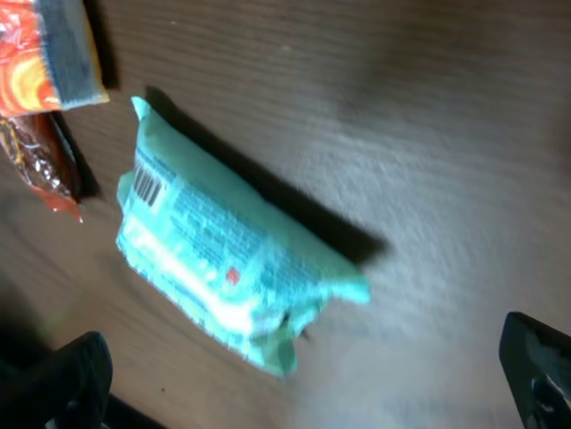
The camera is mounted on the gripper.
The green packet at x=246, y=272, left of the hand or right of it? In the photo, the green packet at x=246, y=272 is found to the left of the gripper.
In the direction the fingers point, how far is the green packet at x=246, y=272 ahead of the jaws? Along where the gripper points, the separation between its tips and the green packet at x=246, y=272 is 2.1 inches.
